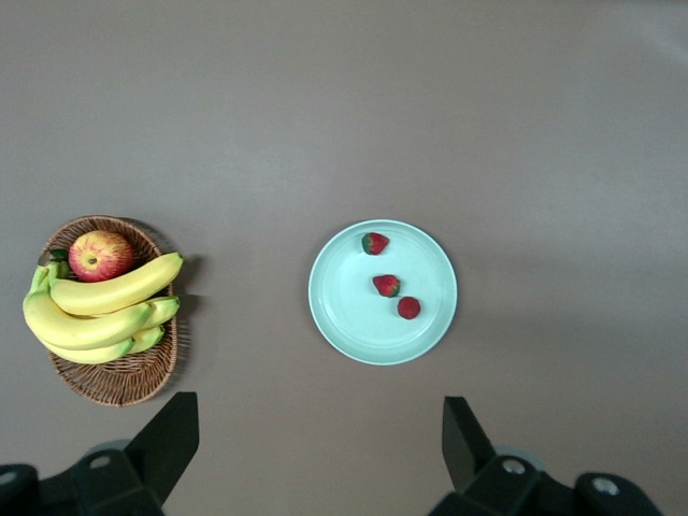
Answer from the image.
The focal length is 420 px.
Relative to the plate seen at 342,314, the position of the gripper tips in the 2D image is lower.
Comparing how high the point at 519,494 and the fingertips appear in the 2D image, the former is lower.
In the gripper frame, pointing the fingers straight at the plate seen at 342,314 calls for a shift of 0.1 in right and 1.9 in down.
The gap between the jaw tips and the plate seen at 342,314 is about 16.7 in.
